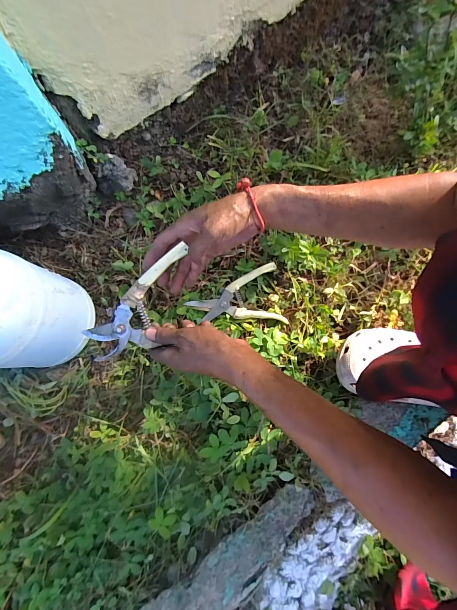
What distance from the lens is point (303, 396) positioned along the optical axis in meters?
0.29

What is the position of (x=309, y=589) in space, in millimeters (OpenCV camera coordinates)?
(136, 471, 519)

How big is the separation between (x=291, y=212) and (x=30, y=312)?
0.33 meters

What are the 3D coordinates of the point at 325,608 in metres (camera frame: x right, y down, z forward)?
(0.166, 0.516, 0.532)

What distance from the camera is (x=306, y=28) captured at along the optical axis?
0.58m

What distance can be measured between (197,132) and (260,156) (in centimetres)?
13.9

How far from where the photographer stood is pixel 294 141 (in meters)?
0.63

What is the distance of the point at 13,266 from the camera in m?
0.38

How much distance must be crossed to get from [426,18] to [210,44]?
30.8cm

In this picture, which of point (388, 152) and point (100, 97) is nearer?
point (100, 97)

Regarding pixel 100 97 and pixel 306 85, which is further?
pixel 306 85

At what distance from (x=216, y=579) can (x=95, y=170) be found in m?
0.64

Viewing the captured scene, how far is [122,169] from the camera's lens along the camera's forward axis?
52.9 centimetres

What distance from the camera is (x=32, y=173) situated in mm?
403

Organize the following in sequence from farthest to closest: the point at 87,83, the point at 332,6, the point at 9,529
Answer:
the point at 332,6 → the point at 9,529 → the point at 87,83

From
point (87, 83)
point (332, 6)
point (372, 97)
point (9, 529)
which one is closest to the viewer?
point (87, 83)

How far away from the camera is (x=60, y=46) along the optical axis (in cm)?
36.4

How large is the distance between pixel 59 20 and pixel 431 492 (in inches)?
22.66

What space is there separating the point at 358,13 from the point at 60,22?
0.62 metres

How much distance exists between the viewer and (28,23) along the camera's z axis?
330 millimetres

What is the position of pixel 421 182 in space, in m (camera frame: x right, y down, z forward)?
(0.204, -0.130, 0.318)

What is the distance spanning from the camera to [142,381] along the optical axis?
1.720 ft

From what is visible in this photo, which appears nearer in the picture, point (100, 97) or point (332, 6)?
point (100, 97)
